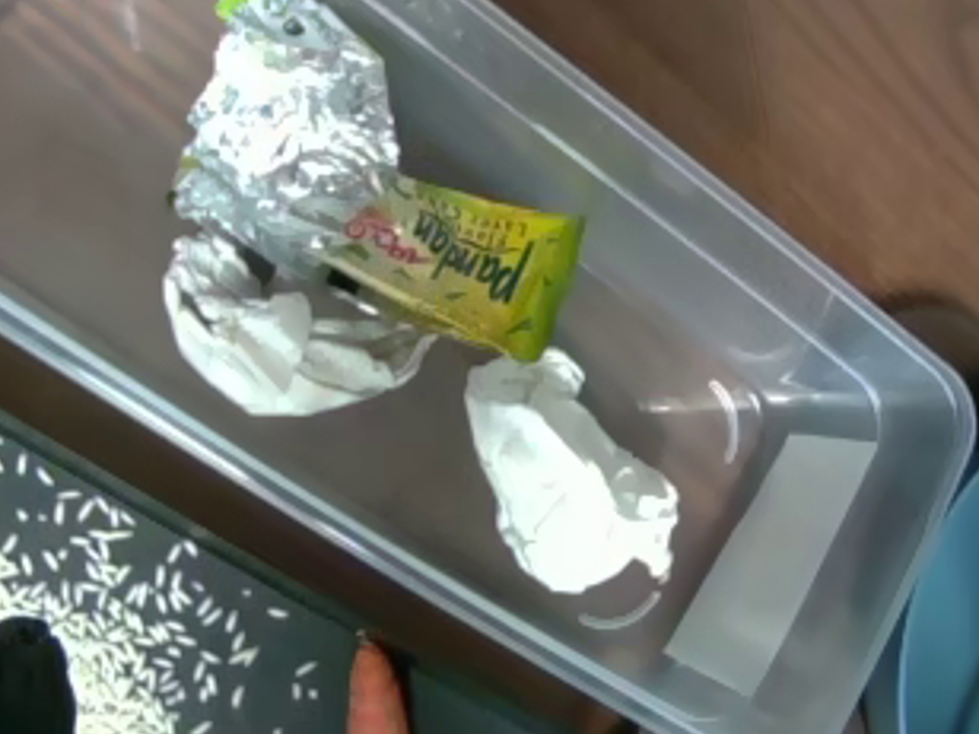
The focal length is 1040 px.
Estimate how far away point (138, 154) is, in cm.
33.0
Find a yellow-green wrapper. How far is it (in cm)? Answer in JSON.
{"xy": [443, 255], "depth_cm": 32.0}
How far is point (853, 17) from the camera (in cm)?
42.9
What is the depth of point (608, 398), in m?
0.373
